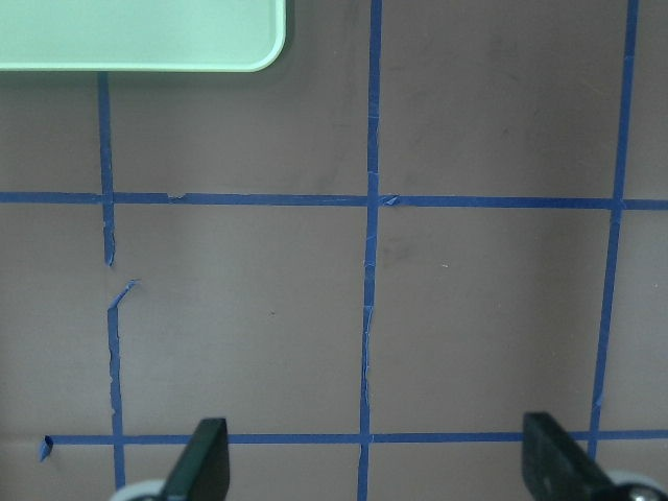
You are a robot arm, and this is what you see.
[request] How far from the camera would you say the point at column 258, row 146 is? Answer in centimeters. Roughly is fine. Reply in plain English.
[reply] The point at column 258, row 146 sits 45 cm from the camera.
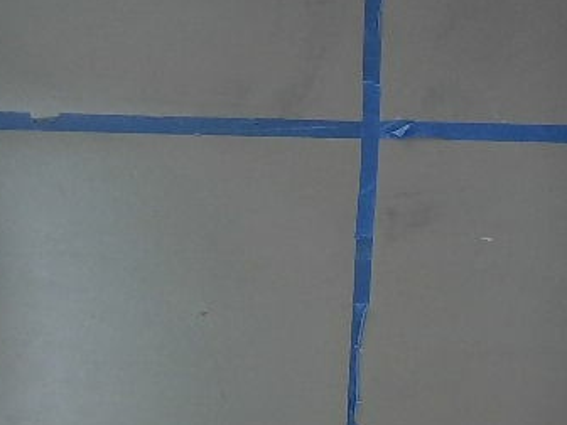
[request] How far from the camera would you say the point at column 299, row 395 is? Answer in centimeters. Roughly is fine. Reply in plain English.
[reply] The point at column 299, row 395 sits 47 cm from the camera.
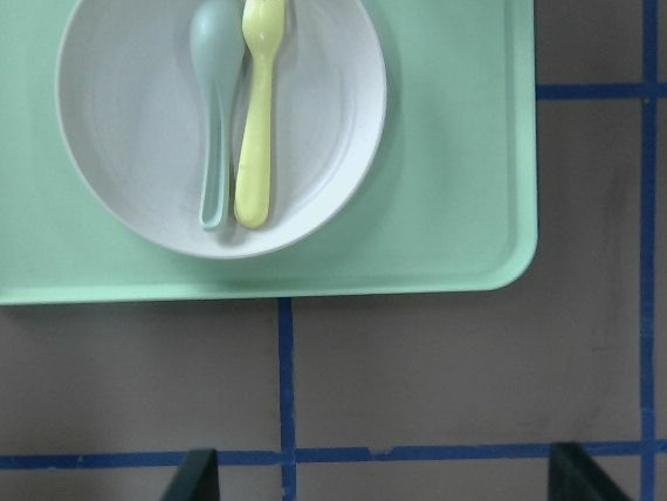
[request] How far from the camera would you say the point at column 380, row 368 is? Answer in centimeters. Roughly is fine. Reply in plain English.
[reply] The point at column 380, row 368 sits 36 cm from the camera.
